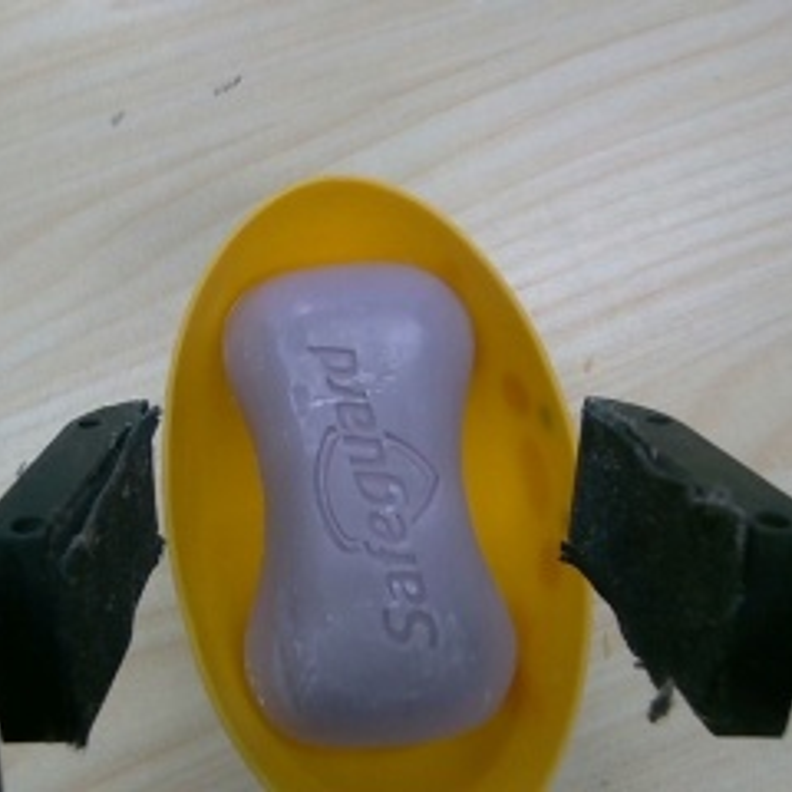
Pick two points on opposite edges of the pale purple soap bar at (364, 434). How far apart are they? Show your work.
Physical size ≈ 8.7 cm
Edge pixels: (353, 264), (386, 745)
Apparent size = √((386 - 353)² + (745 - 264)²) = 482 px
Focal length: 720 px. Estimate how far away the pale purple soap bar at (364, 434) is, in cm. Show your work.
Depth = focal length · physical size / apparent size = 720 · 8.7 / 482 = 13.0 cm
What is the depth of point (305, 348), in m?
0.131
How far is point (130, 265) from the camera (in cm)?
19.3
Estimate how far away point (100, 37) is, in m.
0.204
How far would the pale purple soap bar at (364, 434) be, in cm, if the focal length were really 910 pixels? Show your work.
Depth = focal length · physical size / apparent size = 910 · 8.7 / 482 = 16.4 cm
